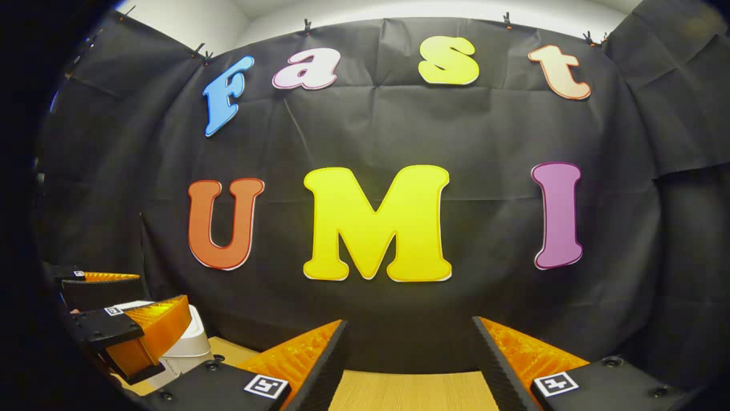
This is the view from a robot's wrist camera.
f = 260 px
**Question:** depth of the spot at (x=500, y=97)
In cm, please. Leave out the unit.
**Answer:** 63.0

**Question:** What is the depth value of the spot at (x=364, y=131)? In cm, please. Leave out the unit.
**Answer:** 65.8

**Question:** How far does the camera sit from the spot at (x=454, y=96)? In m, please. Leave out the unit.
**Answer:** 0.652

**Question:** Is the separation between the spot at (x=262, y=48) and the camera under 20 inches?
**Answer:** no

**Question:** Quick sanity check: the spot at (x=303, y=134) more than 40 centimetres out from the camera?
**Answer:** yes

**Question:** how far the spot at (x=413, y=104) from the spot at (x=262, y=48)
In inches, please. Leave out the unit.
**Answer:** 28.7

